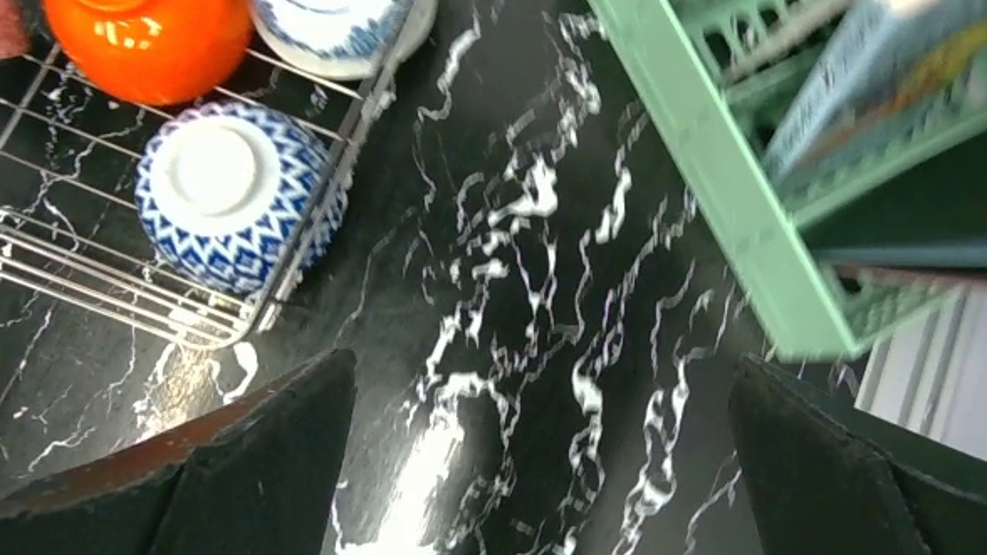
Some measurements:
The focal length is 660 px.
Taken left-right from the claw, the plain glossy orange-red bowl at [146, 9] is located twenty-two centimetres to the left.
Relative to the fingertips, the closer of the blue-and-white bowl at [229, 175] and the dish rack at [76, 247] is the blue-and-white bowl.
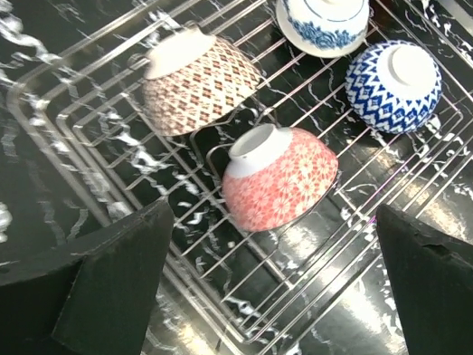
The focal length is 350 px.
Taken left-right from the claw, the dish rack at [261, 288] is located two centimetres to the left.
Relative to the fingertips, the closer of the blue-and-white floral bowl at [324, 4] and the pink-red flower-patterned bowl at [281, 170] is the pink-red flower-patterned bowl.
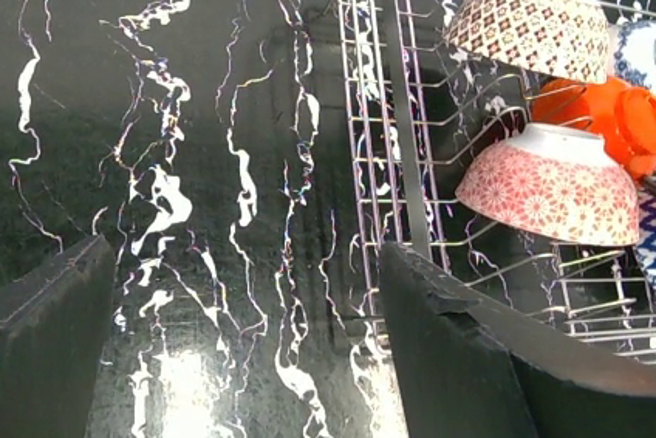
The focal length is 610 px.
Taken left-right from the claw, the dish rack at [427, 104] is located fourteen centimetres to the right.
